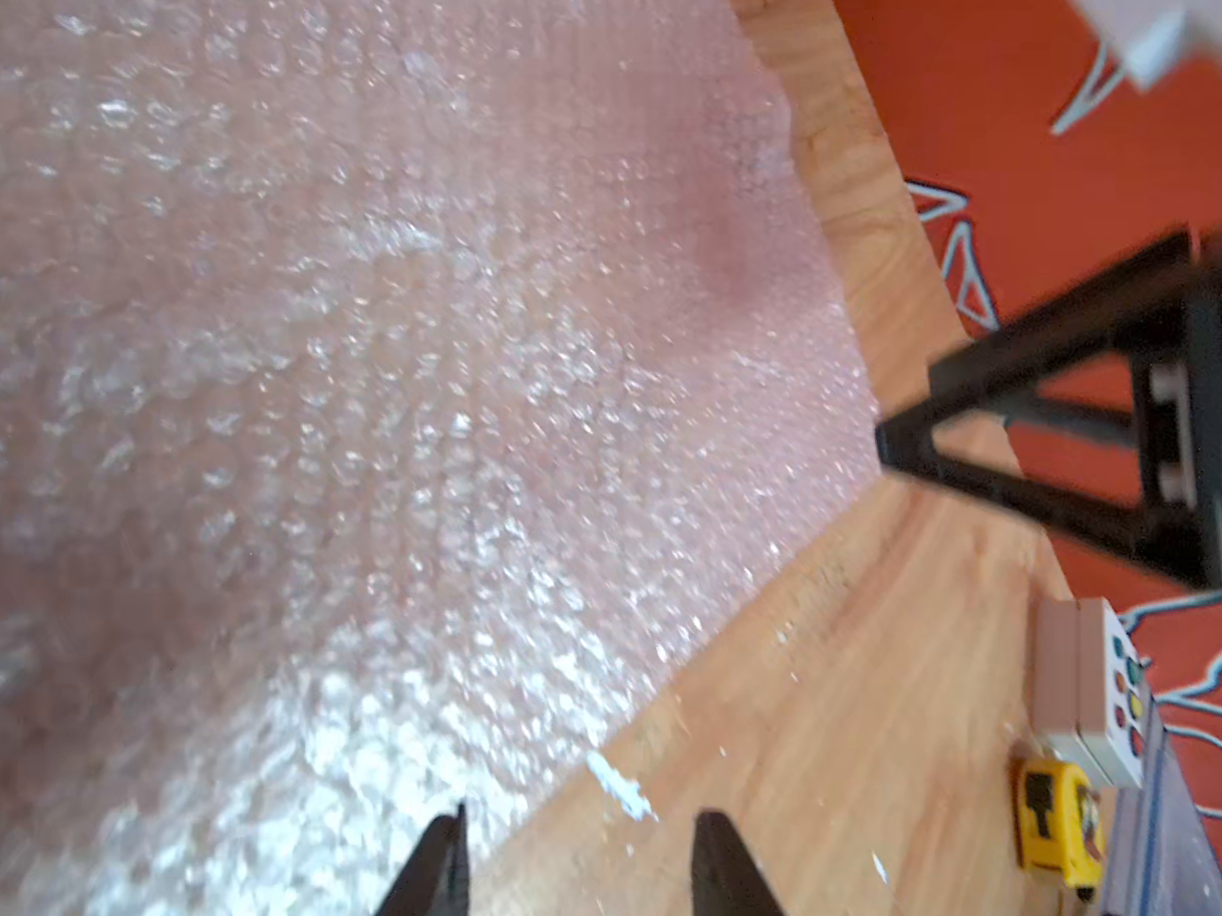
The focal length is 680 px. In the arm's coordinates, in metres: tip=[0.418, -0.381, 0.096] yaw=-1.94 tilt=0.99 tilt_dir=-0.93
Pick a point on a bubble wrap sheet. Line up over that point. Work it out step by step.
Bubble wrap sheet: pixel (239, 393)
Where the gripper would land: (372, 799)
Offset right in the picture ~ -0.040 m
Offset up in the picture ~ 0.079 m
Picture right, in the arm's axes = (cos(yaw), sin(yaw)) = (cos(-1.94), sin(-1.94)) = (-0.361, -0.933)
Picture up, in the arm's axes = (-sin(yaw), cos(yaw)) = (0.933, -0.361)
Move = offset right * picture right + offset up * picture up = -0.040 * (-0.361, -0.933) + 0.079 * (0.933, -0.361) = (0.088, 0.009) m
Target = tip + move = (0.418, -0.381) + (0.088, 0.009) = (0.506, -0.372) m
Length of the move = sqrt(0.088**2 + 0.009**2) = 0.088 m
Lined up before the move (within 0.02 m)? 0.088 >= 0.02, so no
